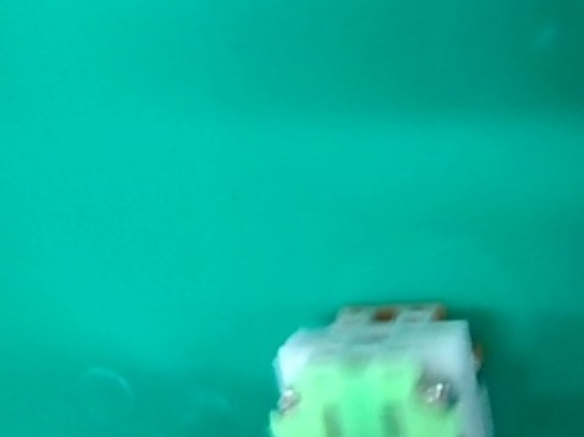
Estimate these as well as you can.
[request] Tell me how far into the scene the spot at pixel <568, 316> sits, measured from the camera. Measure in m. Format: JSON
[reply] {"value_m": 0.152}
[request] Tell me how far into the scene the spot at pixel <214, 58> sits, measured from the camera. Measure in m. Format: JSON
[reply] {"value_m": 0.162}
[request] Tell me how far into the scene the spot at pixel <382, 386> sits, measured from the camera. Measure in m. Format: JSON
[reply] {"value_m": 0.144}
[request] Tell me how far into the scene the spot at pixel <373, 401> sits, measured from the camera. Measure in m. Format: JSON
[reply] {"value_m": 0.144}
